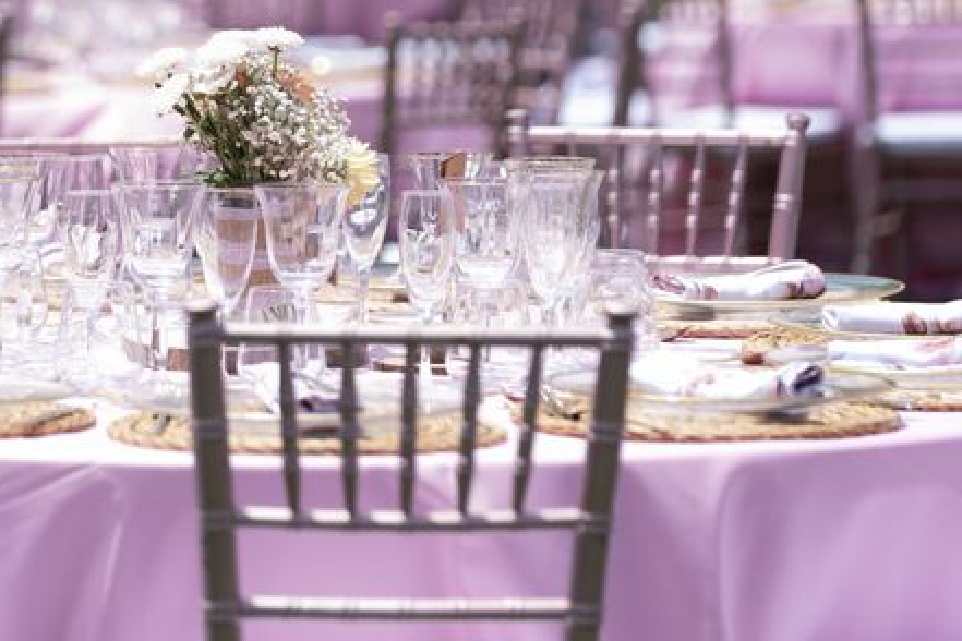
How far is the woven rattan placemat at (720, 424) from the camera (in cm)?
582.7
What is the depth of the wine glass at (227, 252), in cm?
631.3
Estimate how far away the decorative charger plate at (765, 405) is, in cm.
590.4
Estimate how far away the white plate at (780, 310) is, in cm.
712.1
